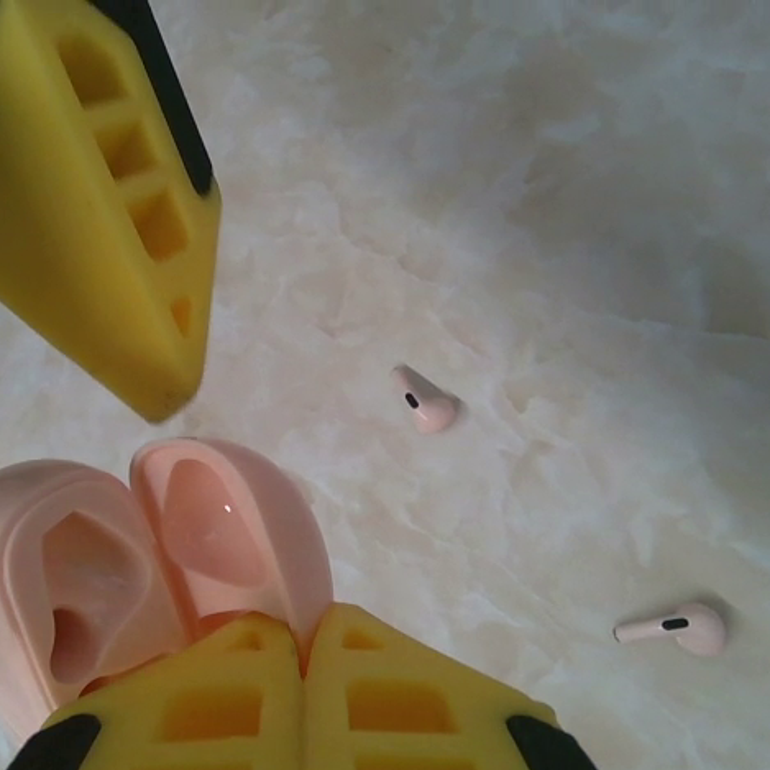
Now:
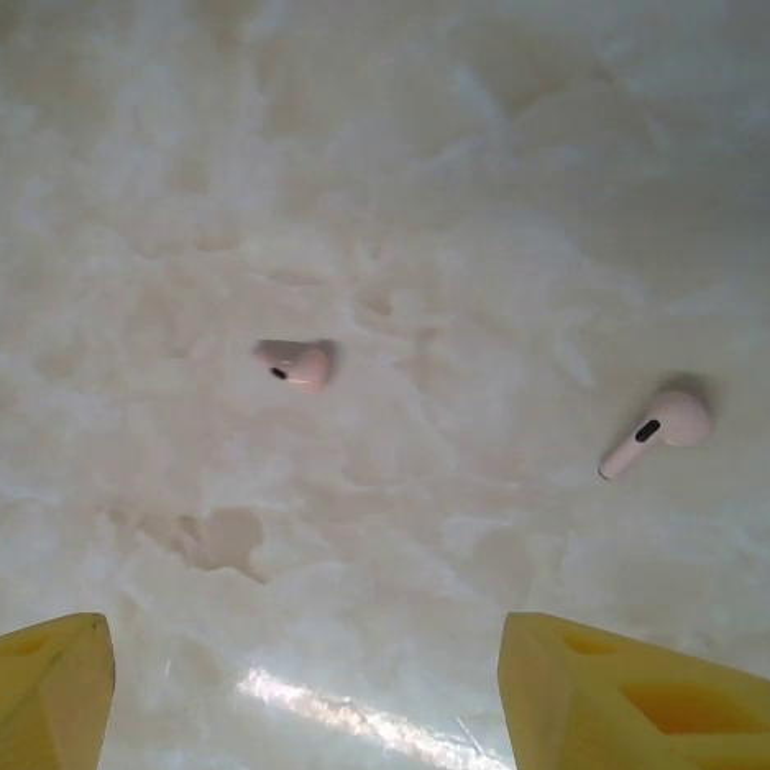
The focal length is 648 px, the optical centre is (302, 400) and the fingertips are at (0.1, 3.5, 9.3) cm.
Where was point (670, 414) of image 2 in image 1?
[698, 622]
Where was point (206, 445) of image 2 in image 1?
[305, 415]
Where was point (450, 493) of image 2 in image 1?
[484, 575]
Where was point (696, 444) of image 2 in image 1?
[700, 655]
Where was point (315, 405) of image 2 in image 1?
[417, 441]
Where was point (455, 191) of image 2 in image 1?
[632, 355]
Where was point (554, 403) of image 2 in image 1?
[609, 558]
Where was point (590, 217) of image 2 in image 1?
[723, 442]
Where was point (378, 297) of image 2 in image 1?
[520, 394]
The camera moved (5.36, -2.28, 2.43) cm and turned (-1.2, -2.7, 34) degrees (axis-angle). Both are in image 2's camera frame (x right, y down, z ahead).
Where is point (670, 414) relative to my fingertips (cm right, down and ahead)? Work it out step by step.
Same point in image 1: (698, 622)
Lens distortion: small
With the camera's turn undone = (698, 622) rotated by (1.2, 2.7, -34) degrees = (794, 339)
Disparity in x = 794 - 670 = 124 px
Pixels from centre = 794 - 302 = 492 px
Depth = (focal length * move right - pixels from centre * move ahead) / disparity = (648 * 5.36 - 492 * 2.43) / 124 = (3473.28 - 1195.56) / 124 = 2277.72 / 124 = 18.4 cm
Right of the camera = (x - centre x) * depth / focal length = (670 - 302) * 18.4 / 648 = 10.4 cm
Down from the camera = (y - centre y) * depth / focal length = (414 - 400) * 18.4 / 648 = 0.4 cm
Offset = (right, down, depth) - fingertips = (10.4, 0.4, 18.4) - (0.1, 3.5, 9.3) = (10.3, -3.1, 9.1) cm
Between the fingers? no
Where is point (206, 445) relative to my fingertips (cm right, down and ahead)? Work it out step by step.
Same point in image 1: (305, 415)
Lens distortion: small
With the camera's turn undone = (305, 415) rotated by (1.2, 2.7, -34) degrees = (338, 389)
Disparity in x = 338 - 206 = 132 px
Pixels from centre = 338 - 302 = 36 px
Depth = (focal length * move right - pixels from centre * move ahead) / disparity = (648 * 5.36 - 36 * 2.43) / 132 = (3473.28 - 87.48) / 132 = 3385.8 / 132 = 25.7 cm
Right of the camera = (x - centre x) * depth / focal length = (206 - 302) * 25.7 / 648 = -3.8 cm
Down from the camera = (y - centre y) * depth / focal length = (445 - 400) * 25.7 / 648 = 1.8 cm
Offset = (right, down, depth) - fingertips = (-3.8, 1.8, 25.7) - (0.1, 3.5, 9.3) = (-3.9, -1.7, 16.4) cm
Between the fingers? no
